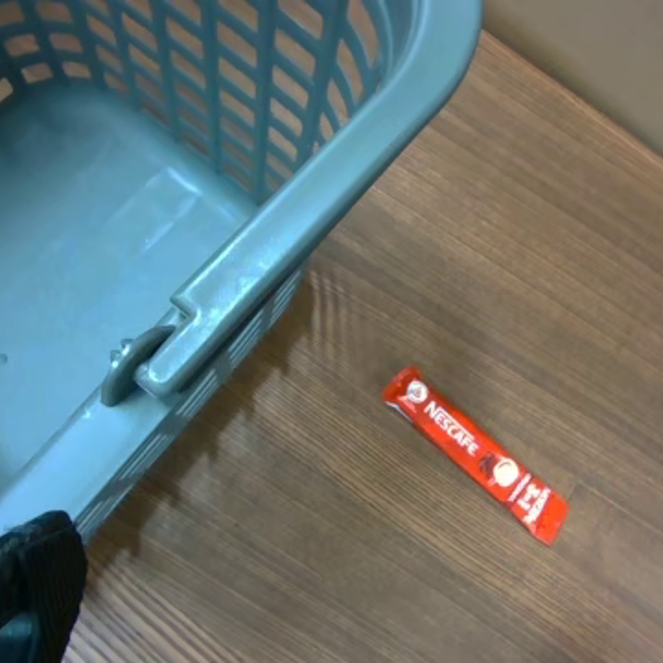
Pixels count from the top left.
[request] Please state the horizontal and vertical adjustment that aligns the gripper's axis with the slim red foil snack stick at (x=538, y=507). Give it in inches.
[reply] Right: 4.3 in / down: 8.8 in
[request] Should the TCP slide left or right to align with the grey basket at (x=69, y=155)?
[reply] Left
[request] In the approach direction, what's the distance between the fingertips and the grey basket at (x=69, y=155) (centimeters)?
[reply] 35.6 cm
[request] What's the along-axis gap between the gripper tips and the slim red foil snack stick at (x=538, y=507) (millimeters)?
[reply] 253 mm
